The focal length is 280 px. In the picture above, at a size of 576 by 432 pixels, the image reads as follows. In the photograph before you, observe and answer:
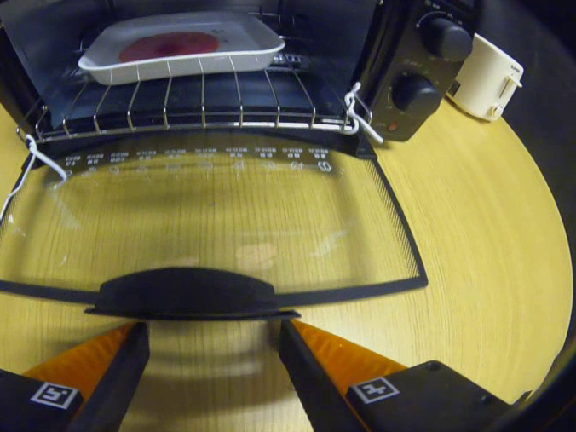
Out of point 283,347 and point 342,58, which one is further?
point 342,58

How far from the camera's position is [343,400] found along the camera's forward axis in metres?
0.073

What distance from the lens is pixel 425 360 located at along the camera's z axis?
0.146 metres

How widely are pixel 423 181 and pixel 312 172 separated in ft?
0.350

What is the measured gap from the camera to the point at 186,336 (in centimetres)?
12.9

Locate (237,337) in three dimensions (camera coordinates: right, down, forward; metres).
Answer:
(-0.024, 0.075, 0.136)

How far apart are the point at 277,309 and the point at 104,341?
9.1 cm

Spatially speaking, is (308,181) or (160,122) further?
(308,181)

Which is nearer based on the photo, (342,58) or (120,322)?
(120,322)

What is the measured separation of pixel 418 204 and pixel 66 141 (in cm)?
27.7

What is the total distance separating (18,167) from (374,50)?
0.940 ft

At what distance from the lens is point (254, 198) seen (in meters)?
0.179

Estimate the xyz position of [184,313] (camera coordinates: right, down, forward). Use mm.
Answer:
(-50, 58, 127)

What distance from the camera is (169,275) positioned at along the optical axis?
0.142m

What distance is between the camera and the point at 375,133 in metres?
0.186

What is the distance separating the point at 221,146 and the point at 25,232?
0.163 m

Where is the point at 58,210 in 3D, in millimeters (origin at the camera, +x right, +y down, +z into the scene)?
(-153, -4, 143)

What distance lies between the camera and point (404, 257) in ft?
0.599

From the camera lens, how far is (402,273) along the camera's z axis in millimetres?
176

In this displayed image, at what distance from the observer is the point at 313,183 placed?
194 mm
